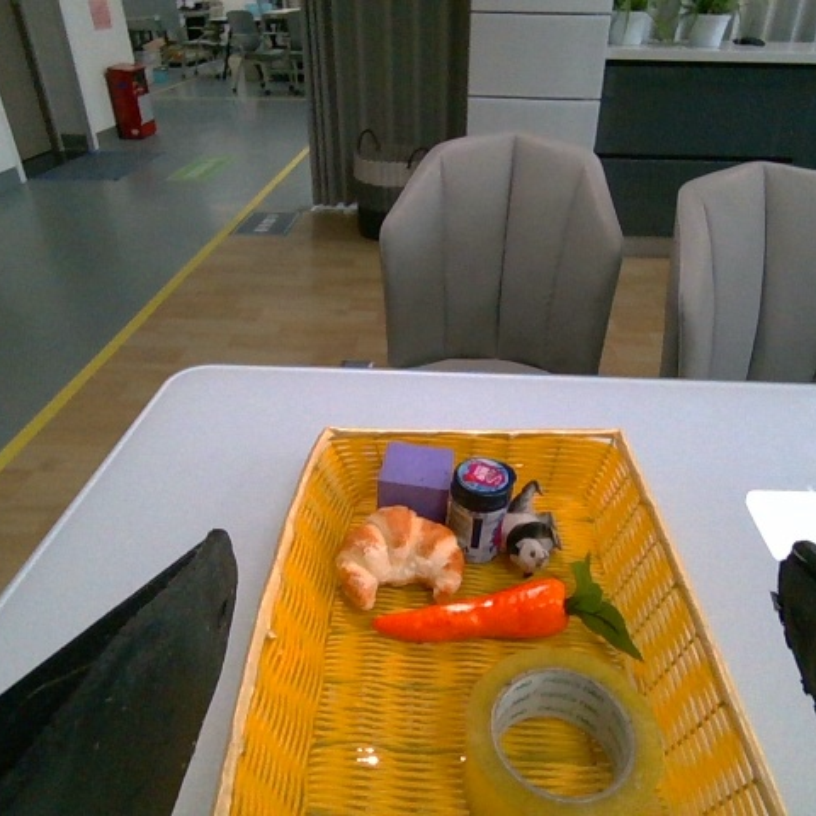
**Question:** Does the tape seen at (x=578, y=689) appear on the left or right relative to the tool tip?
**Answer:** Right

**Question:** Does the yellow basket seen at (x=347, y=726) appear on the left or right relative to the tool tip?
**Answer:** Left

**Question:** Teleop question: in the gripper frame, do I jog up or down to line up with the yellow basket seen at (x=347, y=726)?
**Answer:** Down

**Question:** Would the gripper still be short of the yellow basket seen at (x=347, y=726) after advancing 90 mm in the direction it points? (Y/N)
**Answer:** Y

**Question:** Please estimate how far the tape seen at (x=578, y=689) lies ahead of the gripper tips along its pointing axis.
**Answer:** ~19.6 cm

